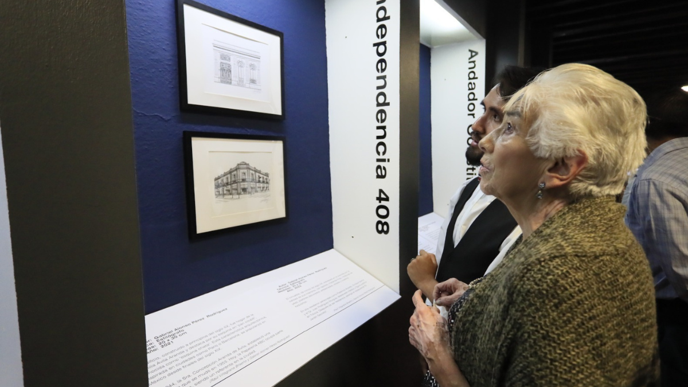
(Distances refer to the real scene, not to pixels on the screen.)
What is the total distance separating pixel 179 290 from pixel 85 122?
3.46 feet

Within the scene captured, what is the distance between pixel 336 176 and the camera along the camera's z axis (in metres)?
2.29

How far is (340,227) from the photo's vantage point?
2.33 meters

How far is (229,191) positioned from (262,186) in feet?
0.66

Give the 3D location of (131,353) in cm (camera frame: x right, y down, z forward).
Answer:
(-44, 33, 76)

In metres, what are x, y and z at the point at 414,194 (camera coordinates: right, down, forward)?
(0.41, 0.01, 2.15)

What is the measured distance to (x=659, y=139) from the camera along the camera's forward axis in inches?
80.2

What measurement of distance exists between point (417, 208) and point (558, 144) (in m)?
1.34

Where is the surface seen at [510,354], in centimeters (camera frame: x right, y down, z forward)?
(35, 34, 77)

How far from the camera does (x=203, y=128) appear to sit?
5.24ft

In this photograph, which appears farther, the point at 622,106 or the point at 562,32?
the point at 562,32

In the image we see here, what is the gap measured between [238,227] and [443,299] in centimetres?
100

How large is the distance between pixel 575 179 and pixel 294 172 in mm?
1469

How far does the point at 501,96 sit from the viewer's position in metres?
1.55

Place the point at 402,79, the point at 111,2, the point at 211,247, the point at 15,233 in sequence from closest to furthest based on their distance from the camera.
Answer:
the point at 15,233 < the point at 111,2 < the point at 211,247 < the point at 402,79

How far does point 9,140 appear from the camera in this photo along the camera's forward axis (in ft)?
1.90

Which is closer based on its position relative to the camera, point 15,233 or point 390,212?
point 15,233

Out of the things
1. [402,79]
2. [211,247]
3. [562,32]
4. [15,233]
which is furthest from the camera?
[562,32]

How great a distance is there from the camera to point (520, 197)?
953 millimetres

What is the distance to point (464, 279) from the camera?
1454 millimetres

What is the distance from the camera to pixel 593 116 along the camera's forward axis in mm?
835

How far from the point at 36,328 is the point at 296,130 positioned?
1.56 m

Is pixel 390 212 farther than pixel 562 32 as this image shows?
No
